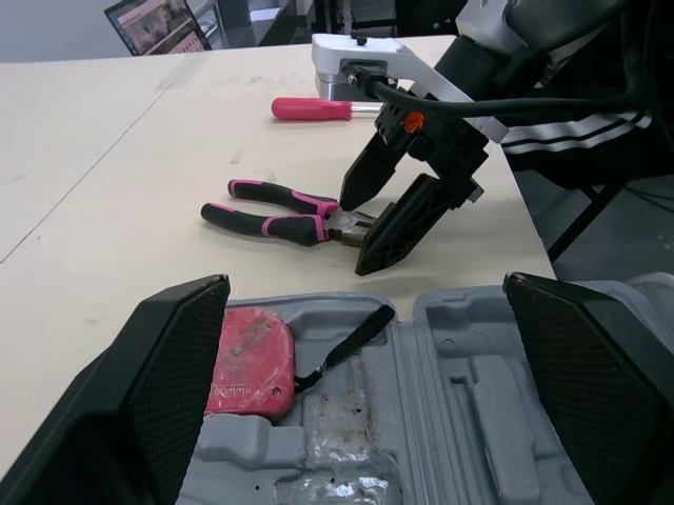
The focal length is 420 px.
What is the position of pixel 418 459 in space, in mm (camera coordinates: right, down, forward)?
(34, 85, 169)

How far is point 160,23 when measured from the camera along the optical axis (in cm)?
89.1

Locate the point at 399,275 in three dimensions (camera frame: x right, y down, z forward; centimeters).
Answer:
(4.0, 1.4, 25.9)

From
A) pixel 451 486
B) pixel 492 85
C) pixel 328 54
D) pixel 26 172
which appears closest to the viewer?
pixel 451 486

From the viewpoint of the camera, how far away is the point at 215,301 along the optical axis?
0.301 feet

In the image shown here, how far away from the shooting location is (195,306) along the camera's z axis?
0.080 m

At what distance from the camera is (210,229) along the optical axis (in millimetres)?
318

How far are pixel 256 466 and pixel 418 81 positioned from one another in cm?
19.0

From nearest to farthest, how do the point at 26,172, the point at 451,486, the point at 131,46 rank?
the point at 451,486 < the point at 26,172 < the point at 131,46

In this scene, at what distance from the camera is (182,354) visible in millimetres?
73

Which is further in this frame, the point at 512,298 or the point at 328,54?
the point at 328,54

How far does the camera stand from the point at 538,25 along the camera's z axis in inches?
7.69

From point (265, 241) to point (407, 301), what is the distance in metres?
0.114

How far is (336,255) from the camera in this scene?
280 mm

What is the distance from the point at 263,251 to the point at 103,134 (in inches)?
12.06

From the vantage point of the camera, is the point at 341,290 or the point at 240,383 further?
the point at 341,290

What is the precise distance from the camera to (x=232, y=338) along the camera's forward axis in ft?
0.710

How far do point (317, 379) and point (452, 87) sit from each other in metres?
0.157

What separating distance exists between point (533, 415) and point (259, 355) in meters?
0.129

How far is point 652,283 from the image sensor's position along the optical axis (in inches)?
8.02

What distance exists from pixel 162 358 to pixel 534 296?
0.074 m

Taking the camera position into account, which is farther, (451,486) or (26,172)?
(26,172)

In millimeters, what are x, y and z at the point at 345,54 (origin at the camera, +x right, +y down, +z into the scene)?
(5, -90, 187)
